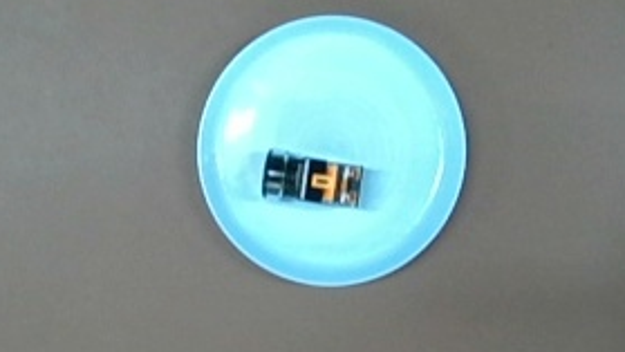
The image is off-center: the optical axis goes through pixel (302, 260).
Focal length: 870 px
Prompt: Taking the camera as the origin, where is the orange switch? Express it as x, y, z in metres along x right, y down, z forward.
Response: (0.011, -0.052, 0.585)

